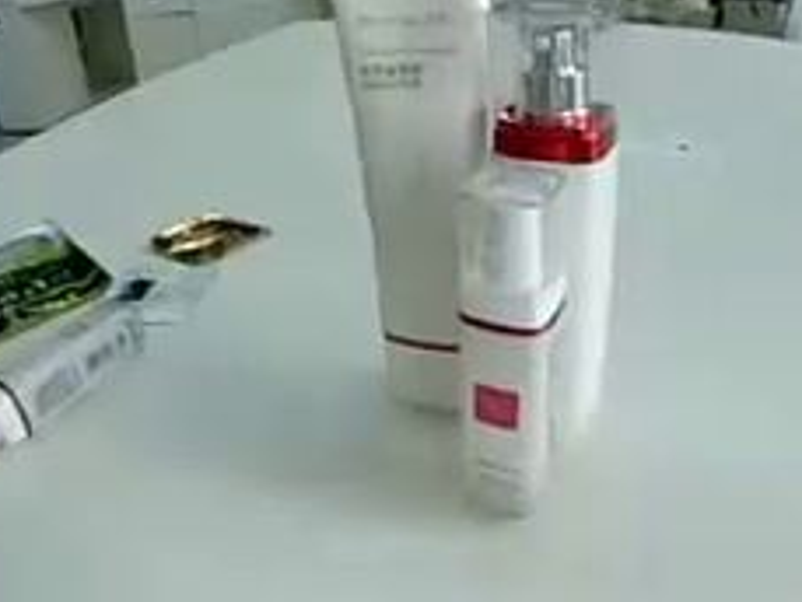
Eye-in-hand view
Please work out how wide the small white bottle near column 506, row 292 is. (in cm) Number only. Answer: 2.8
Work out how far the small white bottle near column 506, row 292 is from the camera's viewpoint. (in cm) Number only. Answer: 20.5
